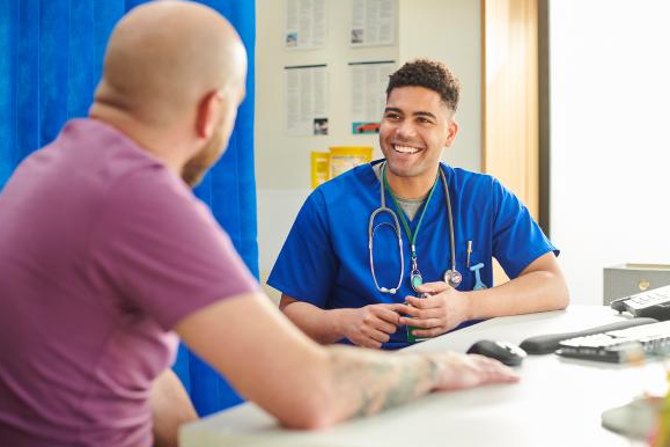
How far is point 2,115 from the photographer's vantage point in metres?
1.54

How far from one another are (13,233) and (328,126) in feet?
9.76

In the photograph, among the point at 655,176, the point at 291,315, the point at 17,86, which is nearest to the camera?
the point at 17,86

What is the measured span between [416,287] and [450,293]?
17 centimetres

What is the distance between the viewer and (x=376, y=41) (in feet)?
12.0

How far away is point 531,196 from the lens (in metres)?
3.79

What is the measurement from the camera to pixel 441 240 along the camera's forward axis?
6.72 ft

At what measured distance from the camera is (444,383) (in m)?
1.02

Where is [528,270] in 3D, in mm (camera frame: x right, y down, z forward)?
(486, 118, 2054)

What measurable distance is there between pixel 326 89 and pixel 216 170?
1.62m

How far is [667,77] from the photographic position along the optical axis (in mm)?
3732

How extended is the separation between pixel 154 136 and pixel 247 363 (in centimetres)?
28

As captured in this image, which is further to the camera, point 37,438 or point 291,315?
point 291,315

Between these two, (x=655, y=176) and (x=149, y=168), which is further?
(x=655, y=176)

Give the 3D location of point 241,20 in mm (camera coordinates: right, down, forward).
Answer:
(-258, -560, 2256)

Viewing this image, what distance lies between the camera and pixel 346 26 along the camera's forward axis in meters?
3.72

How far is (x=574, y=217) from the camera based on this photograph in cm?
386

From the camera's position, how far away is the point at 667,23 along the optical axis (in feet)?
12.2

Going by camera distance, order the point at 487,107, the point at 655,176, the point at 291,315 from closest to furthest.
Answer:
the point at 291,315 < the point at 487,107 < the point at 655,176

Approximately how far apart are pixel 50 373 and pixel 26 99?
907mm

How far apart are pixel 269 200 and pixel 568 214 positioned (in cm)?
142

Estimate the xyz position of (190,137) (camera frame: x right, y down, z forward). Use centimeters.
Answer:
(-17, -10, 94)

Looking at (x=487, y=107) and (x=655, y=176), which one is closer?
(x=487, y=107)
